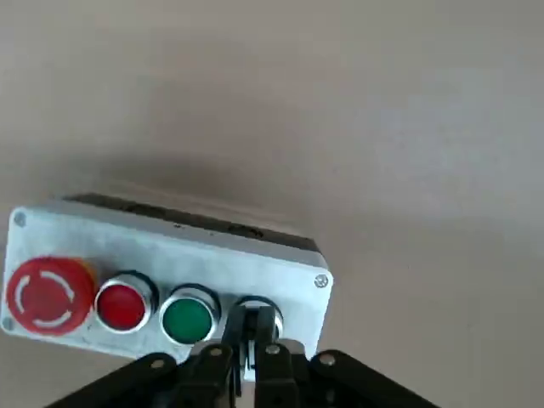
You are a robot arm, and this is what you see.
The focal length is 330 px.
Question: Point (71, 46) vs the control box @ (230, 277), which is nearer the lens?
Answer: the control box @ (230, 277)

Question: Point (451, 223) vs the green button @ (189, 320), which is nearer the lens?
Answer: the green button @ (189, 320)

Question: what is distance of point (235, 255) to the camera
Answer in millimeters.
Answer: approximately 165 mm

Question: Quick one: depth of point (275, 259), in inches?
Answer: approximately 6.5 in

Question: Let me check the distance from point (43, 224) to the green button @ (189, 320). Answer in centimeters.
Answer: approximately 8.9 cm

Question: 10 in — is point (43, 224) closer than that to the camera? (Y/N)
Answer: Y

